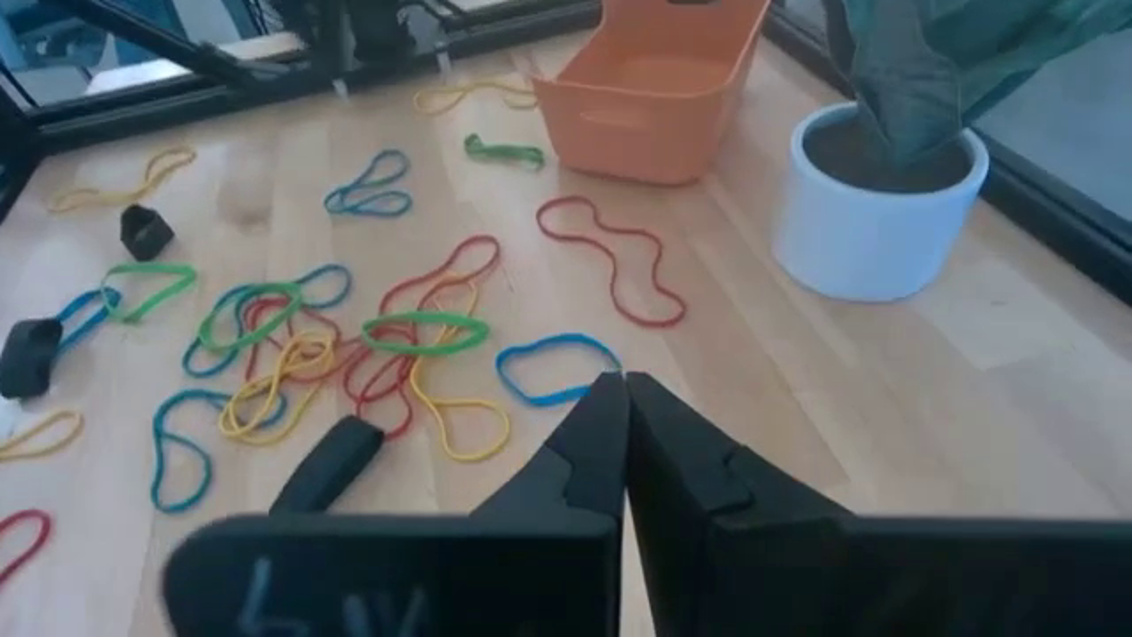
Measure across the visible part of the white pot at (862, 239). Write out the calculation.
Actual size: about 9.4 cm
Edges: (787, 187), (961, 227)
Apparent size = sqrt((961 - 787)^2 + (227 - 187)^2) = 179 px
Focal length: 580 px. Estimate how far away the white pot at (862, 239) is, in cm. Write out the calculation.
Depth = focal length * actual size / apparent size = 580 * 9.4 / 179 = 30.5 cm
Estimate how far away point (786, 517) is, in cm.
5.9
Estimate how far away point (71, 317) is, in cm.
39.3
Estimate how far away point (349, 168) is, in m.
0.483
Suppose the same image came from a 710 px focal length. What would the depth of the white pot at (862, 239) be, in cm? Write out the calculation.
Depth = focal length * actual size / apparent size = 710 * 9.4 / 179 = 37.3 cm
